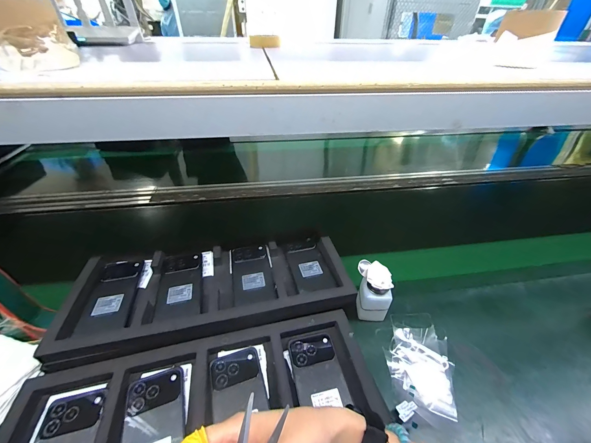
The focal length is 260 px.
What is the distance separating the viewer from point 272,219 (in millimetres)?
879

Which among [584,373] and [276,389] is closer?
[276,389]

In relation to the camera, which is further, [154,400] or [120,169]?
[120,169]

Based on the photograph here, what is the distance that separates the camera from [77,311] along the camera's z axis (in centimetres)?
42.1

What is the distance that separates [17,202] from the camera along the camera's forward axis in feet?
2.667

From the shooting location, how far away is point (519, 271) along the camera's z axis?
25.07 inches

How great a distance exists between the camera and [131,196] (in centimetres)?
85.8

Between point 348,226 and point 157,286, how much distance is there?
1.860ft

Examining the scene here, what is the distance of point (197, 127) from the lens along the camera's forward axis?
33.2cm

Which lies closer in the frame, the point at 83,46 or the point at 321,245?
the point at 321,245

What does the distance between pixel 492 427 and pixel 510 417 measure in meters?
0.041

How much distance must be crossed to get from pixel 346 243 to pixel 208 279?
47.4 cm

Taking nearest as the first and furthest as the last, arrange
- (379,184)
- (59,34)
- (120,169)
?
(59,34) → (379,184) → (120,169)

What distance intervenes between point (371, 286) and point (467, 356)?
0.725 ft

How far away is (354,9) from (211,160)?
73.81 inches

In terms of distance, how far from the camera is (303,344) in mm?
422

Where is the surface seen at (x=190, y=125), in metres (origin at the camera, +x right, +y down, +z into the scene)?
(-0.134, -0.121, 0.328)

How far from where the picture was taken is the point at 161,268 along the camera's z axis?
0.513 metres

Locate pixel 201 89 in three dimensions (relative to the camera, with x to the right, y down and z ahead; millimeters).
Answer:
(-110, -155, 304)

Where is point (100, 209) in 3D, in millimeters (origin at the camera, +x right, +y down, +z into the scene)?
(-616, -38, 820)

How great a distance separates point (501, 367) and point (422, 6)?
257.1 centimetres

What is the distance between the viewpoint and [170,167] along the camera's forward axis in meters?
1.343

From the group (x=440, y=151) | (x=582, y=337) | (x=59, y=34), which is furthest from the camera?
(x=440, y=151)
